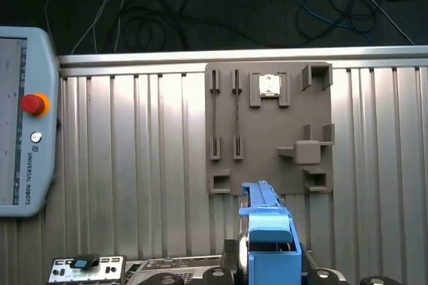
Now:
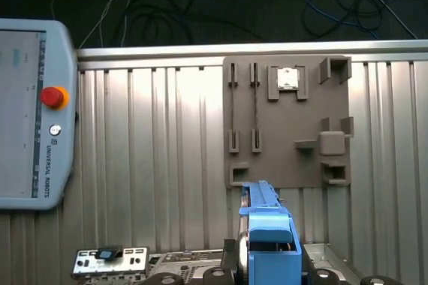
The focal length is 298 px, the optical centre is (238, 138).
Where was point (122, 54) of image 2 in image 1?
[103, 61]
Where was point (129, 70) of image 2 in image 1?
[111, 76]
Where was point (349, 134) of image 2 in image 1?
[330, 141]
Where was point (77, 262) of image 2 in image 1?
[53, 271]
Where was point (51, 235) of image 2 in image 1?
[33, 241]
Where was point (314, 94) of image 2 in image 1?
[296, 100]
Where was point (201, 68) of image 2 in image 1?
[183, 75]
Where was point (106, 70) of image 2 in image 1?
[88, 76]
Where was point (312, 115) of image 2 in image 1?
[295, 122]
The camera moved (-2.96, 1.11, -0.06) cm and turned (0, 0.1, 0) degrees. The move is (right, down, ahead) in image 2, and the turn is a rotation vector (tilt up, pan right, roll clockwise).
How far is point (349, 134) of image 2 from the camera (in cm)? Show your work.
Same point in image 1: (330, 141)
Lens distortion: small
With the camera's turn undone = (330, 141) rotated by (0, -0.1, 0) degrees = (329, 141)
Parallax in x = 329 - 349 = -20 px
Pixels from centre = 329 - 238 = 91 px
Depth = (focal length * move right - pixels from centre * move ahead) / parallax = (298 * (-2.96) - 91 * (-0.06)) / (-20) = (-882.08 - (-5.46)) / (-20) = -876.62 / (-20) = 43.8 cm
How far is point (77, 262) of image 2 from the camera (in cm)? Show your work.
Same point in image 1: (53, 271)
Lens distortion: small
With the camera's turn undone = (53, 271) rotated by (0, -0.1, 0) degrees = (52, 271)
Parallax in x = 52 - 77 = -25 px
Pixels from centre = 52 - 238 = -186 px
Depth = (focal length * move right - pixels from centre * move ahead) / parallax = (298 * (-2.96) - (-186) * (-0.06)) / (-25) = (-882.08 - 11.16) / (-25) = -893.24 / (-25) = 35.7 cm
